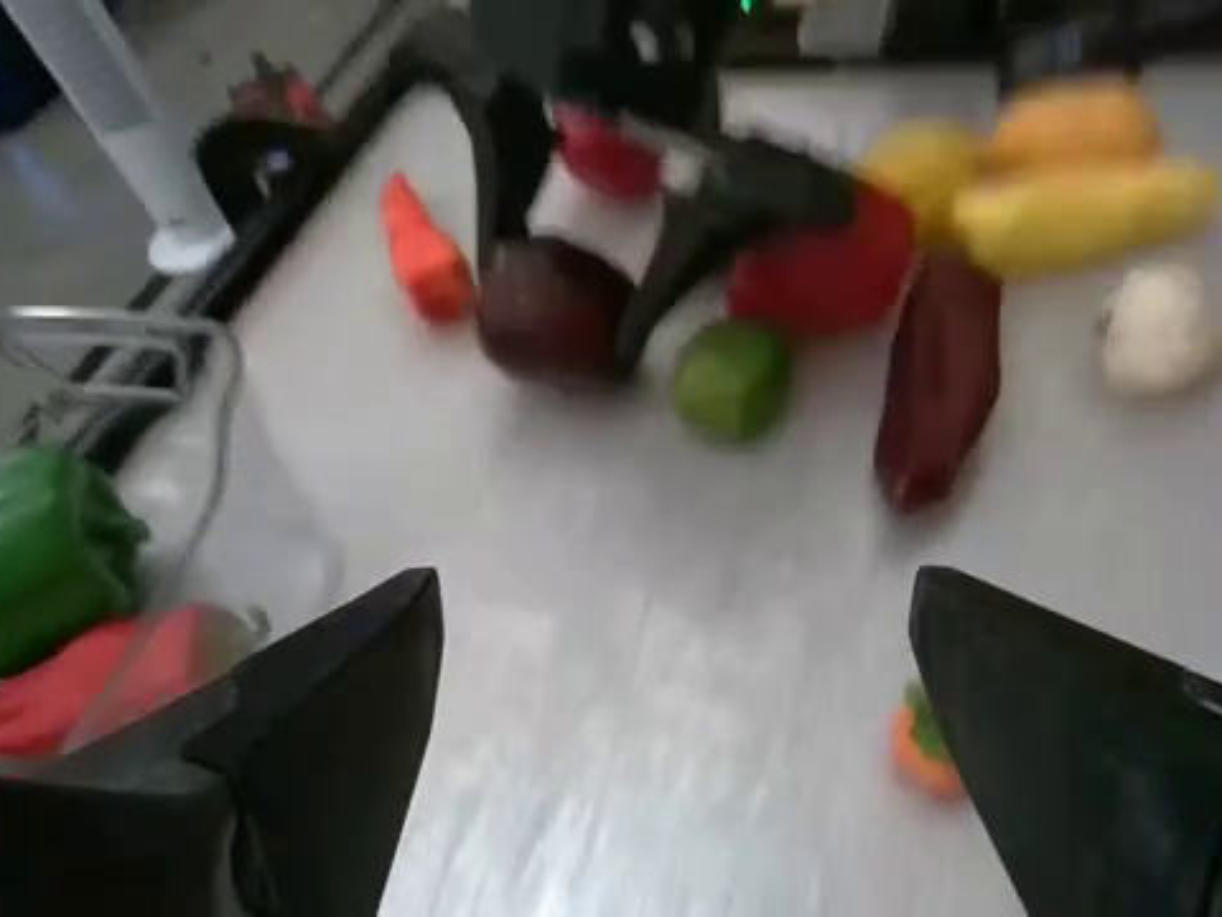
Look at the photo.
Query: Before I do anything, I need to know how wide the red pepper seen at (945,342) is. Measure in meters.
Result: approximately 0.039 meters
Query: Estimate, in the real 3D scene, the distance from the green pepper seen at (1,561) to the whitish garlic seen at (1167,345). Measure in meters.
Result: approximately 0.423 meters
